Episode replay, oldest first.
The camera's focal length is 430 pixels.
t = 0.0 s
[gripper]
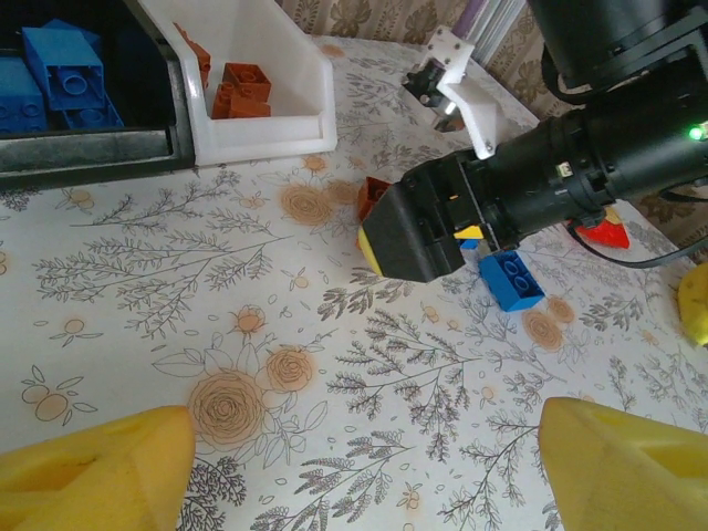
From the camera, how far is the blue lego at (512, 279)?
The blue lego at (512, 279) sits about 356 mm away.
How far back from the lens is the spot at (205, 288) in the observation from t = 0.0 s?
Maybe 263 mm.
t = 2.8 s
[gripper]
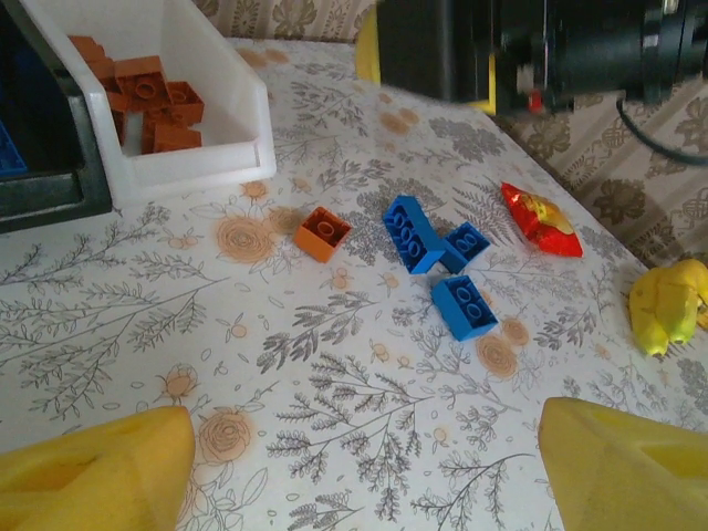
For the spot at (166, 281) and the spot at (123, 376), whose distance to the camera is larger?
the spot at (166, 281)
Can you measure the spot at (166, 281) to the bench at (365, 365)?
About 142 mm, straight-line.
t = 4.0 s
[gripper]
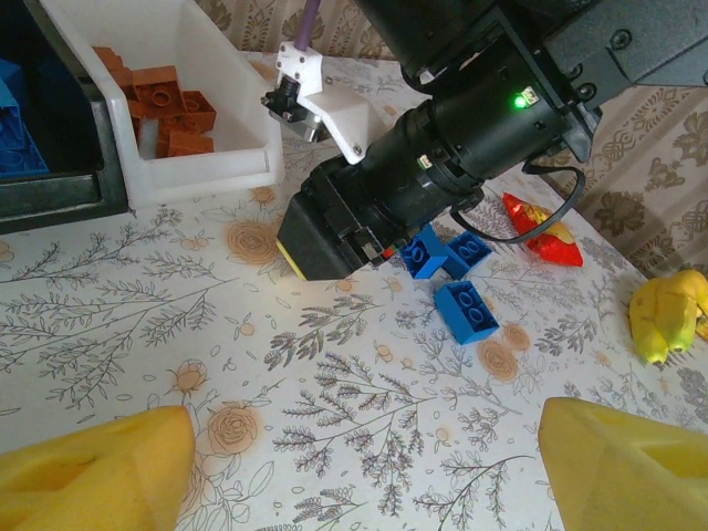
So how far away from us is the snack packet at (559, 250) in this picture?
Looks like 477 mm.
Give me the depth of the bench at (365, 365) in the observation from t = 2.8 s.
It's roughly 296 mm from the lens.
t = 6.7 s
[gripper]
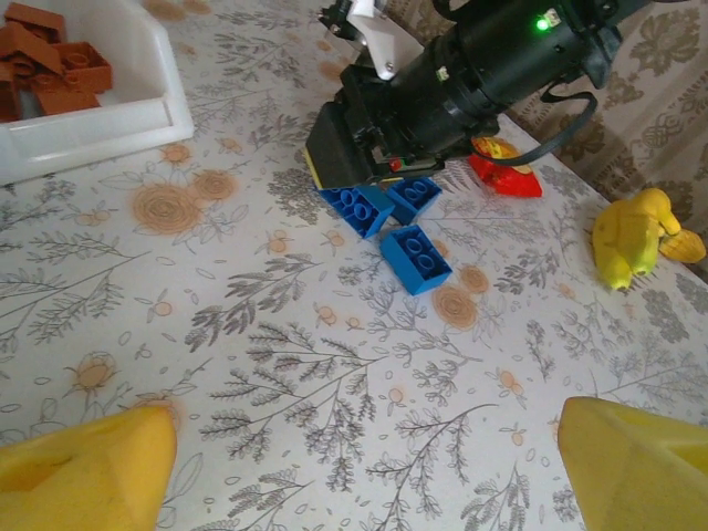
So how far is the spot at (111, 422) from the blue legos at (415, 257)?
approx 264 mm
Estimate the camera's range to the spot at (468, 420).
278 mm, roughly.
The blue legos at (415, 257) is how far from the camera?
It's 328 mm away.
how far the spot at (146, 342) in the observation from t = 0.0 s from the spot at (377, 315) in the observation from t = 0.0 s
146 mm or so.
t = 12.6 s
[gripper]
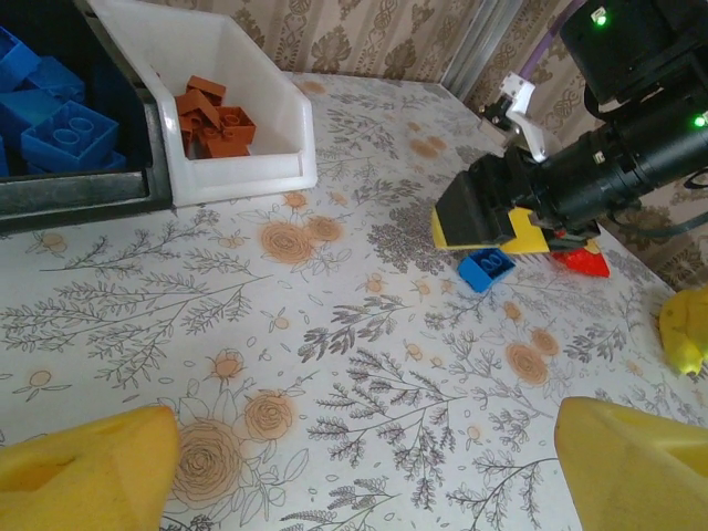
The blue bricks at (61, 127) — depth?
Approximately 269 mm.
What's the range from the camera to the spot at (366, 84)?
Roughly 622 mm.
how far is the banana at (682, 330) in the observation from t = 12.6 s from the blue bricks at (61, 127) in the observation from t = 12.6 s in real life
Roughly 569 mm in a straight line.
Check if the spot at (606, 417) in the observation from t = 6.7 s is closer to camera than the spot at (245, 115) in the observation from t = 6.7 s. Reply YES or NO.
YES.
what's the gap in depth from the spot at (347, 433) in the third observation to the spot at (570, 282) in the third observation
219 mm, approximately.
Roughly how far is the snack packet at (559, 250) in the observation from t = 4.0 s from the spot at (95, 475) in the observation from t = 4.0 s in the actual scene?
Roughly 492 mm.
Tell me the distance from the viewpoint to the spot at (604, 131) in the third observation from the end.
About 608 mm from the camera.
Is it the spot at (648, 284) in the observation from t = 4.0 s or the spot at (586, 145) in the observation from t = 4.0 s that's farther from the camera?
the spot at (648, 284) in the observation from t = 4.0 s
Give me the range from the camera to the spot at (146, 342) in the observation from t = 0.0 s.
About 230 mm.
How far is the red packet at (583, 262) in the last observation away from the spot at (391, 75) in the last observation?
Somewhere around 421 mm.
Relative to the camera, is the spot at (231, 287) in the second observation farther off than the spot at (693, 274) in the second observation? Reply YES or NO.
NO.
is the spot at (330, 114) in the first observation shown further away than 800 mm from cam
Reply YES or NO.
NO.
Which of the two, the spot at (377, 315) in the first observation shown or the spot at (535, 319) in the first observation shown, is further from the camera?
The spot at (535, 319) in the first observation shown.
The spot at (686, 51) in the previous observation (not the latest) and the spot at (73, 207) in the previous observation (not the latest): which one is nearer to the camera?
The spot at (73, 207) in the previous observation (not the latest) is nearer.
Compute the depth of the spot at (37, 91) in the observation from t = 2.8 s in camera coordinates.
It's about 256 mm away.
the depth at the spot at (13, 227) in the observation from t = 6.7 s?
I'd say 241 mm.
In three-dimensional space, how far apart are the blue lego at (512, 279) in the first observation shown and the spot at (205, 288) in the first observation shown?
They're about 240 mm apart.
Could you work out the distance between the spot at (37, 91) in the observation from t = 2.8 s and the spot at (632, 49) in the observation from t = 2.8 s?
Just about 317 mm.
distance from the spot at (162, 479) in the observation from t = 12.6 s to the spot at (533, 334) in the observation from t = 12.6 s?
Somewhere around 357 mm.
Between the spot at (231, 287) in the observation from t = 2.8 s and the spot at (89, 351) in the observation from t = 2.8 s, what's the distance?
It comes to 91 mm.
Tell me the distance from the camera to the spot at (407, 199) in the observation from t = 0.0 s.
It's 247 mm away.
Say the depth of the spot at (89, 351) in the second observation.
Approximately 229 mm.
